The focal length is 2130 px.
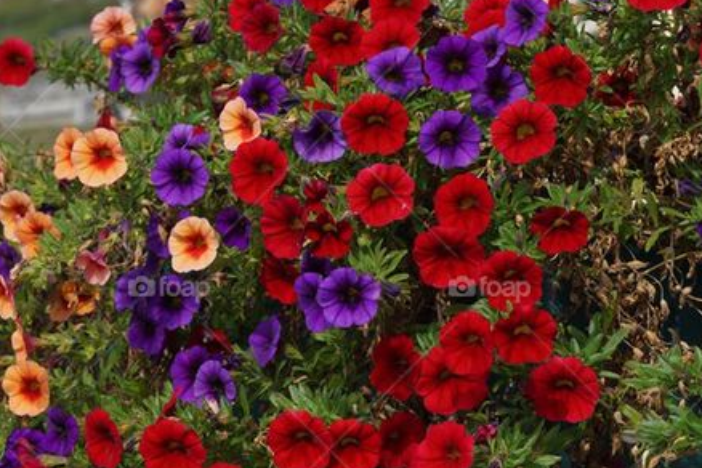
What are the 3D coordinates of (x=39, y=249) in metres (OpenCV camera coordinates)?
(-0.52, 0.03, 3.61)

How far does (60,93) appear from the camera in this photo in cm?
7461

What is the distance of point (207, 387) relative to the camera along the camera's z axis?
3.25 metres

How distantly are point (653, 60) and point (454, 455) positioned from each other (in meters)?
0.73

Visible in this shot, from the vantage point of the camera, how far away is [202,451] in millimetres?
3190

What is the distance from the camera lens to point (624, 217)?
320 cm

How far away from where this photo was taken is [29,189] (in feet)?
12.8

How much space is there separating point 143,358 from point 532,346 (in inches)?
29.4

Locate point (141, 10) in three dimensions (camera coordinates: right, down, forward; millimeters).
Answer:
(-4610, -4932, 47692)

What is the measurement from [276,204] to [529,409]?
492 millimetres

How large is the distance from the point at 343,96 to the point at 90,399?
0.67m

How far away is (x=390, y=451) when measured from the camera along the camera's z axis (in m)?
3.15

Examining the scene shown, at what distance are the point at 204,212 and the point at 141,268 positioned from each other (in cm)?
14

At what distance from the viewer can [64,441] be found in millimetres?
3401

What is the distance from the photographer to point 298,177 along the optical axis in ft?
10.8

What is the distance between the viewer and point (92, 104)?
3.94 meters

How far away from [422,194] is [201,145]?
1.22ft

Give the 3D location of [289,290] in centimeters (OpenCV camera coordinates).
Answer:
(-9, 9, 328)
